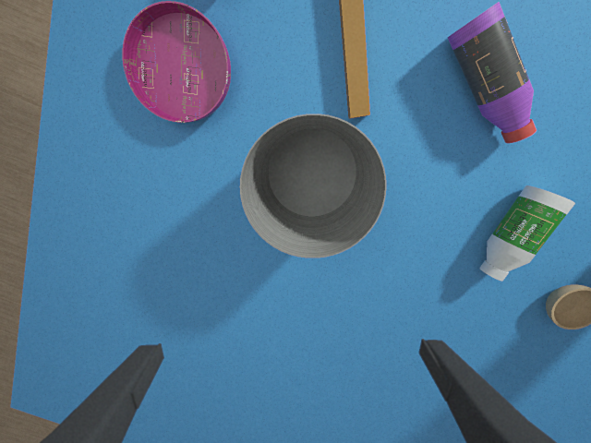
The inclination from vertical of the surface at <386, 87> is 90 deg.
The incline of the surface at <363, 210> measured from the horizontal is 85 deg.
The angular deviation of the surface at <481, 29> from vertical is 70 deg.
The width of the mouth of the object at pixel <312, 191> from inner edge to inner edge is 5 inches.
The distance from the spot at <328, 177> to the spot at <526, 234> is 10 inches.
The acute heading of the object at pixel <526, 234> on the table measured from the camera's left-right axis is 68 deg.
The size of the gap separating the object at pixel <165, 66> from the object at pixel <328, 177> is 3 inches.
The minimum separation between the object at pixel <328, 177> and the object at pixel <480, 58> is 6 inches.
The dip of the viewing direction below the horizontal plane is 72 deg.
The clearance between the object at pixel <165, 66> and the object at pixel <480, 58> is 10 inches.
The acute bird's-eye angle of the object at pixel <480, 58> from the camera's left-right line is 56 deg.
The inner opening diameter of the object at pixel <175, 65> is 5 inches.
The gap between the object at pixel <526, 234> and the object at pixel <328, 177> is 8 inches.
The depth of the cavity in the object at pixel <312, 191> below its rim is 4 inches.
